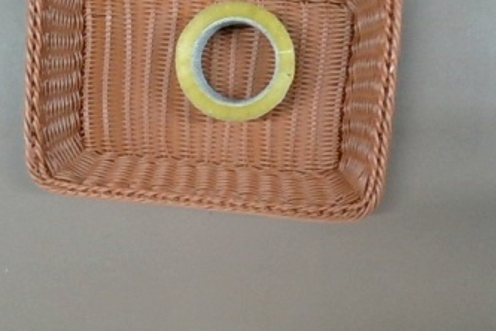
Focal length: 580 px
If only a small patch of counter is free, is the woven orange tray at pixel 112,124 the better one to put there rather than the tape?
a) yes
b) no
-> b) no
Set down on a tray, which would leave less free space on it, the woven orange tray at pixel 112,124 or the tape?
a) the woven orange tray
b) the tape
-> a) the woven orange tray
